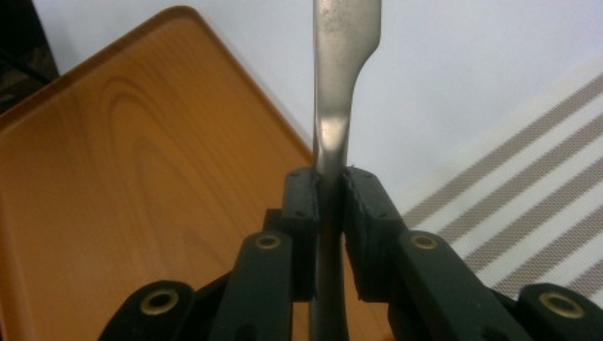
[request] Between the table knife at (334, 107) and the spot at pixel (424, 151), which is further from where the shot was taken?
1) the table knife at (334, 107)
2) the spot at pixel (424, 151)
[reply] 2
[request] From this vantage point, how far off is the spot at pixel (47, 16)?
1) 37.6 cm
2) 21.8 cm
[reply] 1
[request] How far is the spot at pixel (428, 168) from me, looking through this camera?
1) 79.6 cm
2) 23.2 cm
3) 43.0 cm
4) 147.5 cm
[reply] 2
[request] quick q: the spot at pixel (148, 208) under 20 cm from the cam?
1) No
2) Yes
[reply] 1
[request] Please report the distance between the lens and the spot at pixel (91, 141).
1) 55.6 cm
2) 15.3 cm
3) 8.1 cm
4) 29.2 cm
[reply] 4
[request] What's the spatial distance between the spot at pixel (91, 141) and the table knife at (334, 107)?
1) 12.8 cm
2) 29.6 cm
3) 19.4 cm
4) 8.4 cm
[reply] 2
